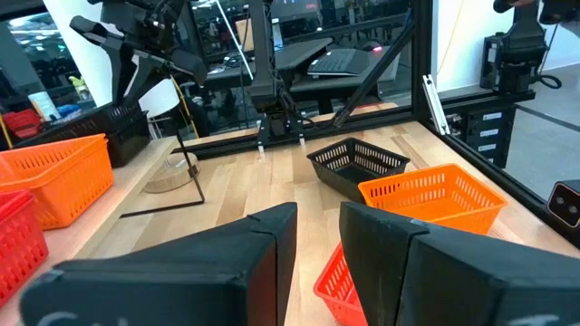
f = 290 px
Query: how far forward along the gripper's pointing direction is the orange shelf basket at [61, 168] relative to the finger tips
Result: 0.17m
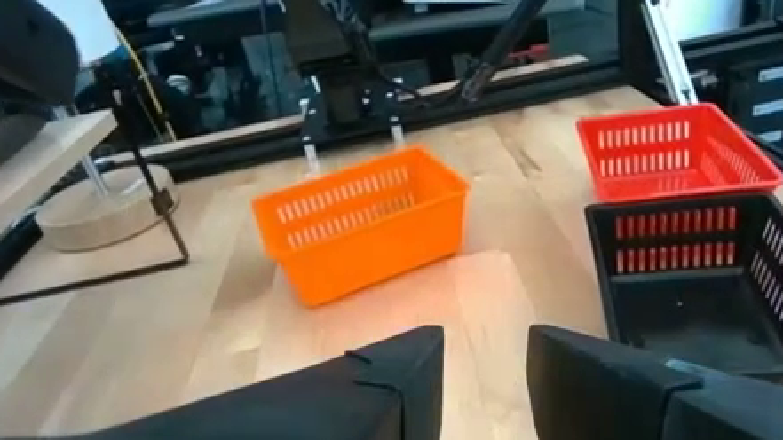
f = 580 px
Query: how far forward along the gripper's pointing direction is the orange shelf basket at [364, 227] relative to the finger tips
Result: 0.30m
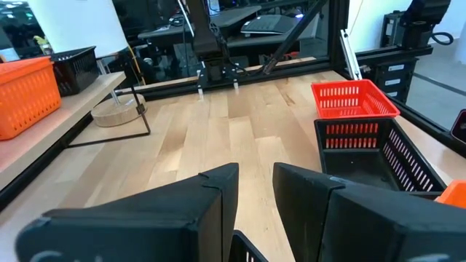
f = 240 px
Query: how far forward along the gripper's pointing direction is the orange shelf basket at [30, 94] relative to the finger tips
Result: 0.17m
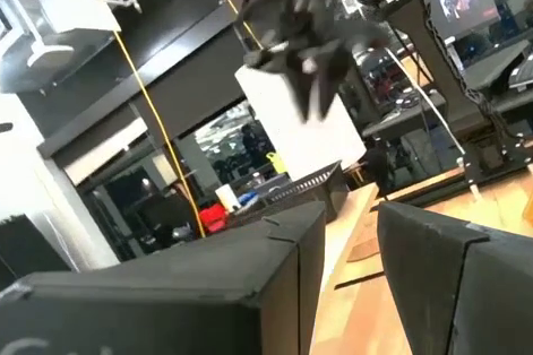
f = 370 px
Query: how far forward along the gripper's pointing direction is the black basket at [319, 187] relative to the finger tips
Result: 0.32m
